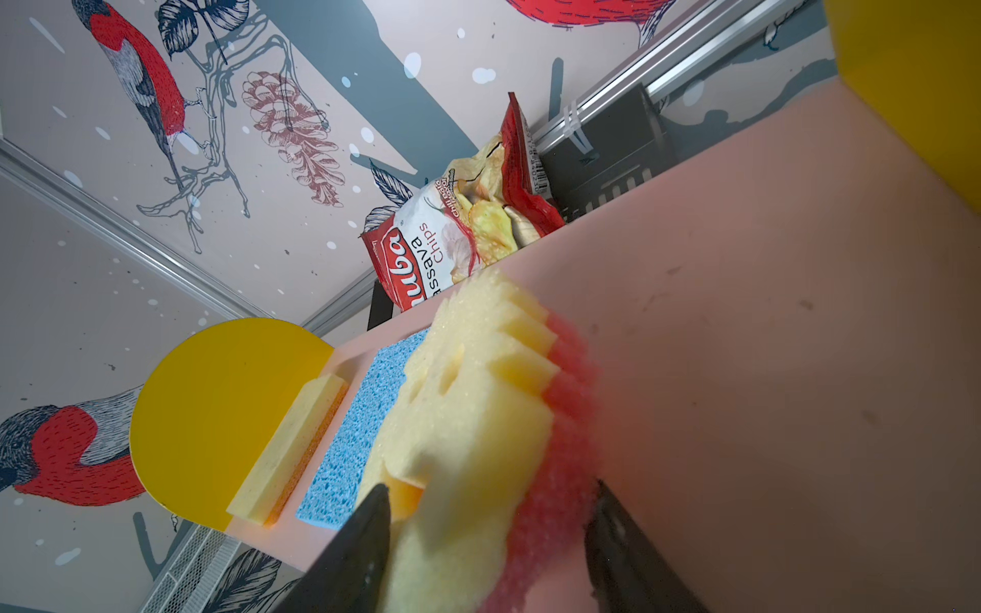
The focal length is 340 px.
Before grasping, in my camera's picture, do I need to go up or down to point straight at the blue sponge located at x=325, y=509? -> Down.
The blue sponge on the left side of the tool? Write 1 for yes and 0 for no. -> 1
